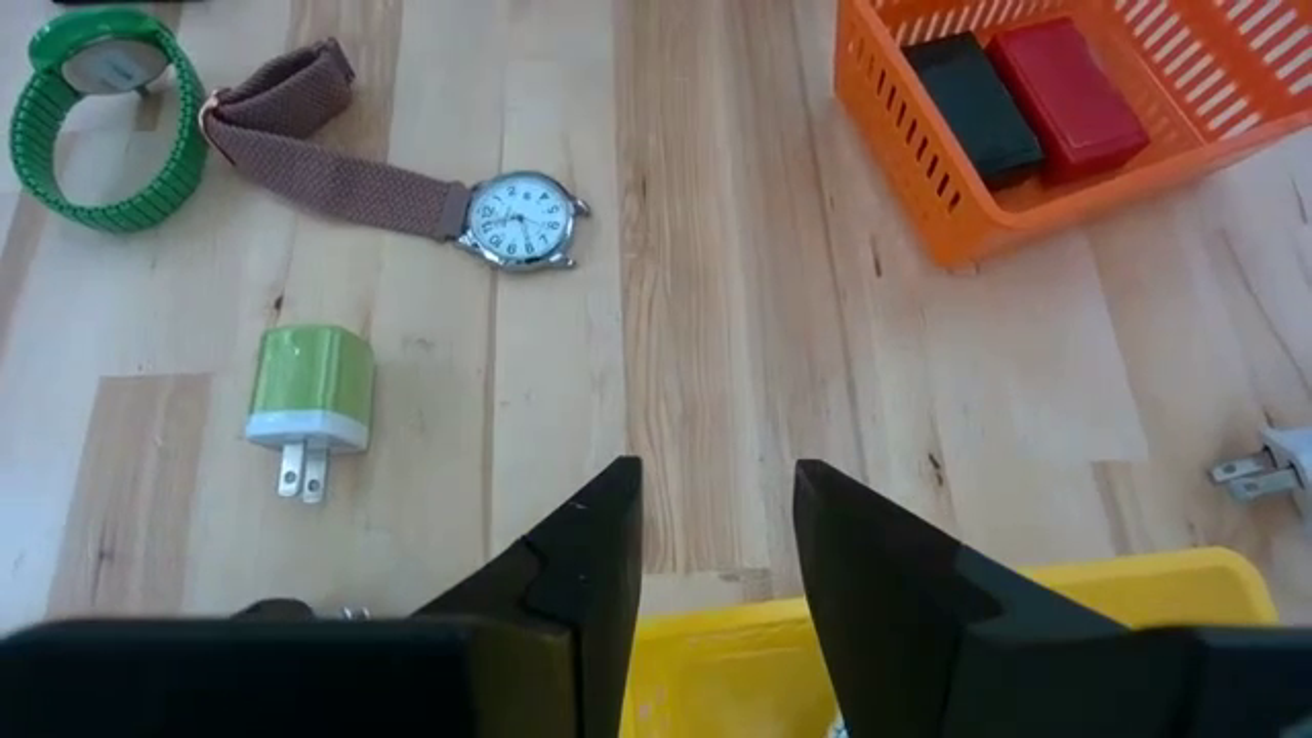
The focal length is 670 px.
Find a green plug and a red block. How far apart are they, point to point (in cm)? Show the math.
Green plug: at (312, 396), depth ~ 19.4 cm
Red block: at (1077, 111), depth ~ 24.3 cm
Difference in the image plane ~ 27.5 cm
Depth difference = 24.3 - 19.4 = 4.9 cm
Straight-line distance = sqrt(difference in the image plane**2 + depth difference**2) = sqrt(27.5**2 + 4.9**2) = 27.9 cm
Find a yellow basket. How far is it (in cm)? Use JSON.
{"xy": [726, 669], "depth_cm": 19.8}
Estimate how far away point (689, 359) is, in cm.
23.1
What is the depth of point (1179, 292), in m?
0.24
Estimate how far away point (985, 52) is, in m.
0.25
